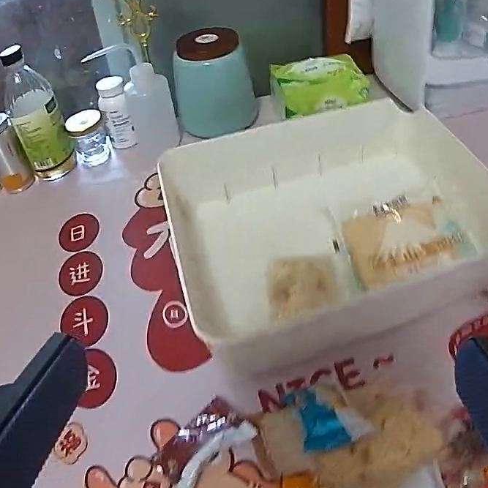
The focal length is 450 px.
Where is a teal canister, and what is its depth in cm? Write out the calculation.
Pixel: (214, 82)
Opposite edges: (173, 91), (250, 73)
Size in pixels = √((250 - 173)² + (91 - 73)²) = 79 px
Actual size ≈ 10.5 cm
Depth = focal length · actual size / size in pixels = 450 · 10.5 / 79 = 59.8 cm
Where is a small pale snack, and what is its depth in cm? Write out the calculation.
Pixel: (301, 287)
Opposite edges: (267, 292), (336, 281)
Size in pixels = √((336 - 267)² + (292 - 281)²) = 70 px
Actual size ≈ 6.6 cm
Depth = focal length · actual size / size in pixels = 450 · 6.6 / 70 = 42.4 cm
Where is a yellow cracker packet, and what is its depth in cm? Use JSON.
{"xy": [404, 243], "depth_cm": 41.9}
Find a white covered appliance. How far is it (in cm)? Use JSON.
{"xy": [459, 23], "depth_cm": 52.6}
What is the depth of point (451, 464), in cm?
28.0
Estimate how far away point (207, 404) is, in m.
0.355
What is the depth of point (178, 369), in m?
0.382
